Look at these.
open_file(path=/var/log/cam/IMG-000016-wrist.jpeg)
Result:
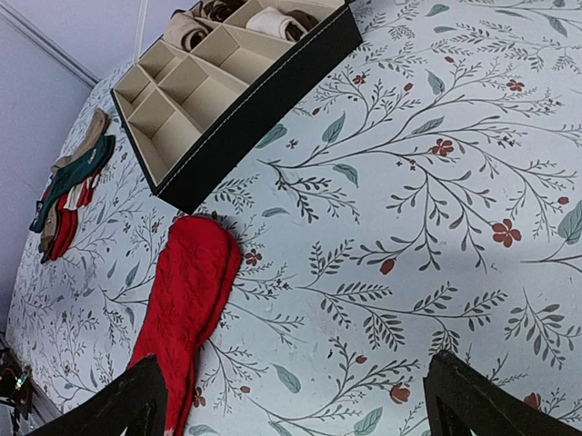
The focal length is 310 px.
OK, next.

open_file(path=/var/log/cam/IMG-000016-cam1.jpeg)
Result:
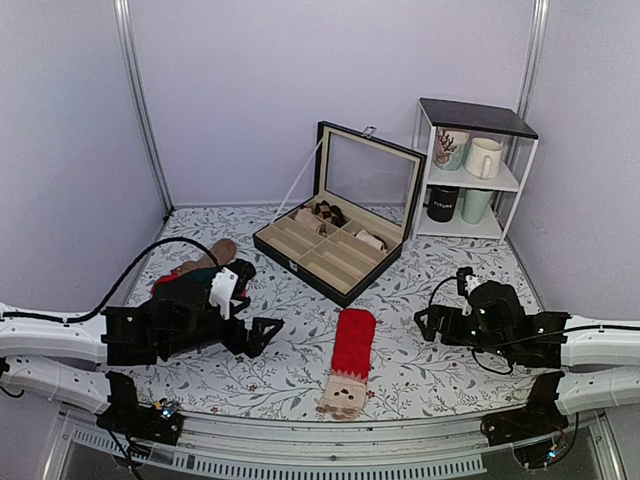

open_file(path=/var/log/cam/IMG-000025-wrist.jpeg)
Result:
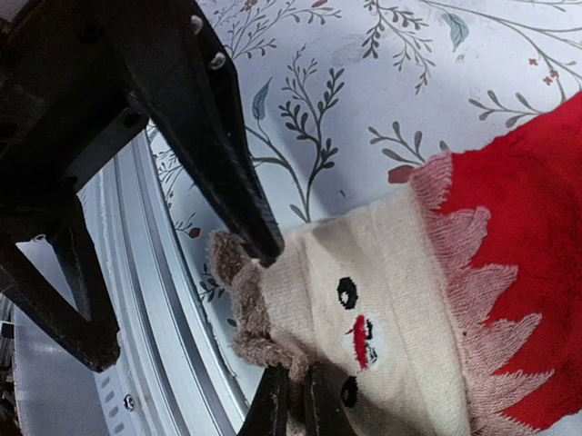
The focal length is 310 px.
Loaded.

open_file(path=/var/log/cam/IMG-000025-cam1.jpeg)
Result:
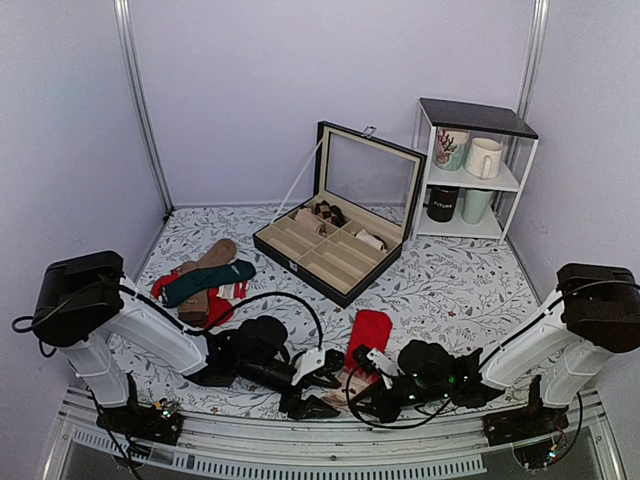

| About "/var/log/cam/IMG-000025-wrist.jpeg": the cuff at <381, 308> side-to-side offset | right by 2.2 centimeters |
